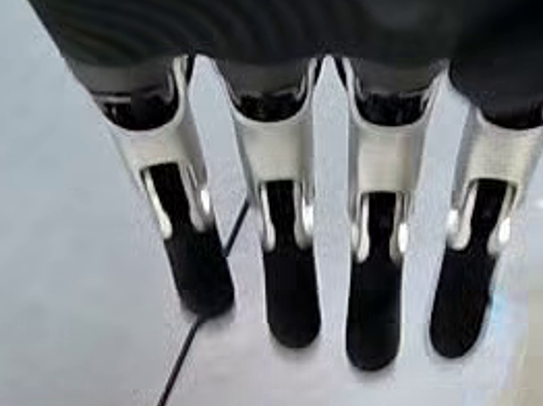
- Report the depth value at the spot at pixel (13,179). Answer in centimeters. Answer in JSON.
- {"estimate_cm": 52.6}
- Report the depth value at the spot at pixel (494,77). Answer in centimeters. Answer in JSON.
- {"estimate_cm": 7.1}
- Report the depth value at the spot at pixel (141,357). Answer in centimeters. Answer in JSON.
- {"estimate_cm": 48.1}
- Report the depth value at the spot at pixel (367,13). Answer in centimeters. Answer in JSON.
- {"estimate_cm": 7.0}
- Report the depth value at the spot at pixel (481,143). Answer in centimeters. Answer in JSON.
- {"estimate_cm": 12.0}
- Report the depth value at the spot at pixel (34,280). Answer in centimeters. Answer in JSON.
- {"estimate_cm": 50.4}
